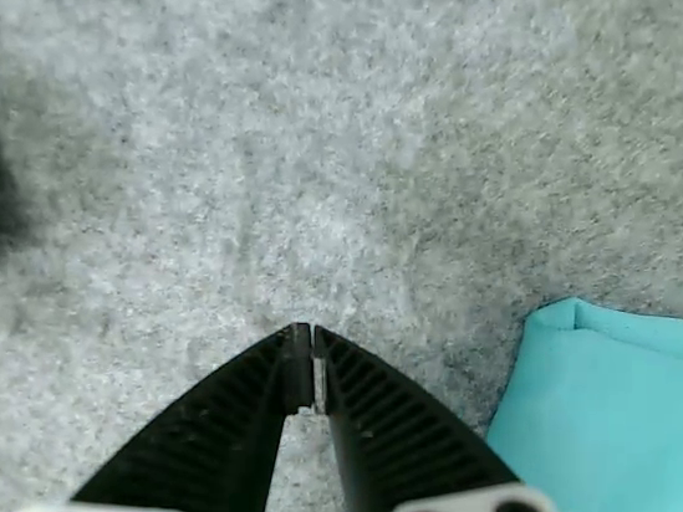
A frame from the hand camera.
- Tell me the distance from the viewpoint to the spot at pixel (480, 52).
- ~13.2cm
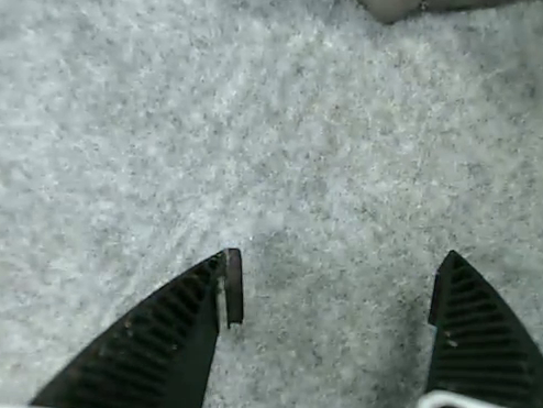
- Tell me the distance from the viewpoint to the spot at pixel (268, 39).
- ~13.1cm
